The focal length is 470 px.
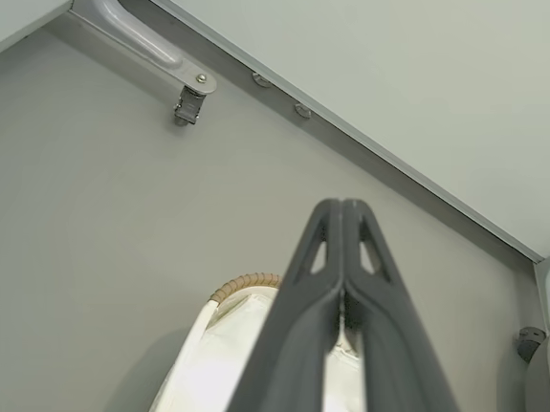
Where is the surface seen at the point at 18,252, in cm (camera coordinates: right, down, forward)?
(-26.6, 4.8, 51.8)

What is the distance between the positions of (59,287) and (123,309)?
6.9cm

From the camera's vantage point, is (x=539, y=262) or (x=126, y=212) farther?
(x=539, y=262)

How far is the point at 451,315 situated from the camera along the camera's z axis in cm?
77.6

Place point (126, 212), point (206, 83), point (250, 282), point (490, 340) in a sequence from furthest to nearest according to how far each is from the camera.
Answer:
point (490, 340)
point (206, 83)
point (126, 212)
point (250, 282)

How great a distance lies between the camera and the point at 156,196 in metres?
0.635

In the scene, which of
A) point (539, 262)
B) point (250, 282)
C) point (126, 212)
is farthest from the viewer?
point (539, 262)

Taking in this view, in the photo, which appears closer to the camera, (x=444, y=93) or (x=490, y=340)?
(x=444, y=93)

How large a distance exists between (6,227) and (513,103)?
70.2 centimetres

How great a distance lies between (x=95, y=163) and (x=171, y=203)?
10.6 cm

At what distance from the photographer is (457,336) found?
755mm

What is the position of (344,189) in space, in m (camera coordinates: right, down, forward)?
(0.127, -0.030, 0.820)

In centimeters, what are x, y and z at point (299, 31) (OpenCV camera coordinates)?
(4.0, -27.1, 70.7)

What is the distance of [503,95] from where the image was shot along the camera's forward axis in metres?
0.683

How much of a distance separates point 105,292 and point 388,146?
51.1 cm

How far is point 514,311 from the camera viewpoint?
0.865m

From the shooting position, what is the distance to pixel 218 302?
0.417m

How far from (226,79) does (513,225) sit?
601 millimetres

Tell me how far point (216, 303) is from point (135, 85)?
1.429ft

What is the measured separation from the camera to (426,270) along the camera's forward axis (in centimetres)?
81.0

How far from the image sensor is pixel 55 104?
637 millimetres

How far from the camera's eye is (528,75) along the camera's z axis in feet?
2.136

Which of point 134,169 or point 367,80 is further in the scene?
point 367,80
